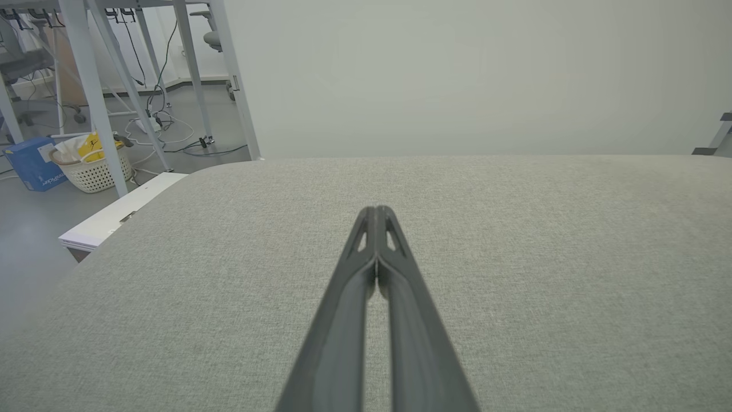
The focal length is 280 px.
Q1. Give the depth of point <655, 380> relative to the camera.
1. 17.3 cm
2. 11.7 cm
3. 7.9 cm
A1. 1

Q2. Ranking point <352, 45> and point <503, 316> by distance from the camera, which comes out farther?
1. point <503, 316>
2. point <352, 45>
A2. 2

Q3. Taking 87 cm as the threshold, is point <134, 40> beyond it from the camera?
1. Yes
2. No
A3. 1

